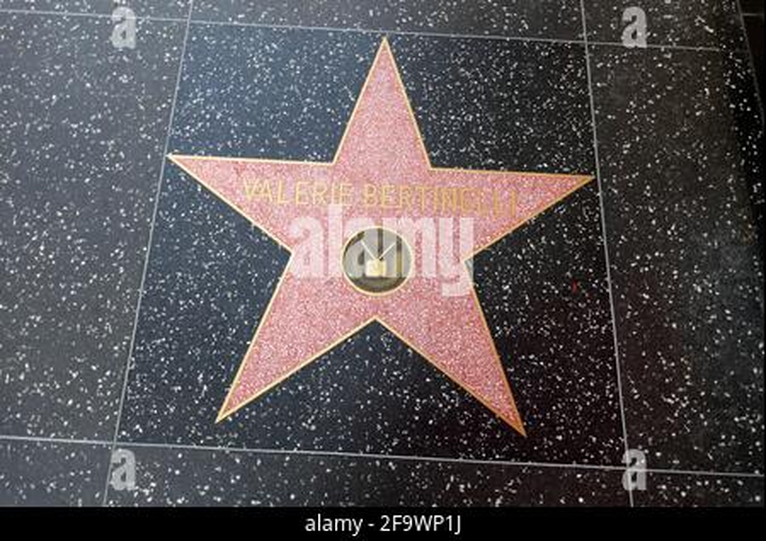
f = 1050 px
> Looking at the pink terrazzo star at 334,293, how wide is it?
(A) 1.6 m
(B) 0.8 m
(B)
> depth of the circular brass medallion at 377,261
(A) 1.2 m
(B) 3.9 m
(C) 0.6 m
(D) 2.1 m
(D)
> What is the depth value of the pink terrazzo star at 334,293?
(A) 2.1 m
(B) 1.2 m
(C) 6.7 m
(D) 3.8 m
(A)
